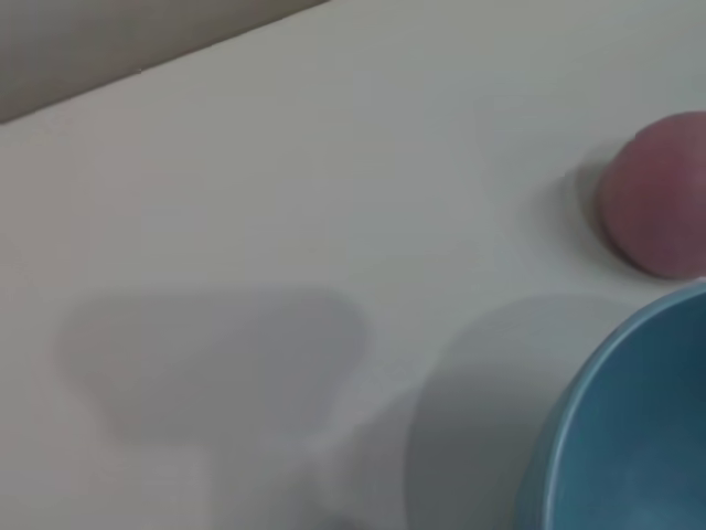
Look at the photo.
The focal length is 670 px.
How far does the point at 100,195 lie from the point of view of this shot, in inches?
roughly 10.2 in
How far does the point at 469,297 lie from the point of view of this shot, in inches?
roughly 10.2 in
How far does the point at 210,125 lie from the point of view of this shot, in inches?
roughly 11.1 in
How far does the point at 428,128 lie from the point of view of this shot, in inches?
roughly 11.7 in
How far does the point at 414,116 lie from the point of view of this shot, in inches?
roughly 11.8 in
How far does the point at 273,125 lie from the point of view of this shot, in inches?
roughly 11.3 in
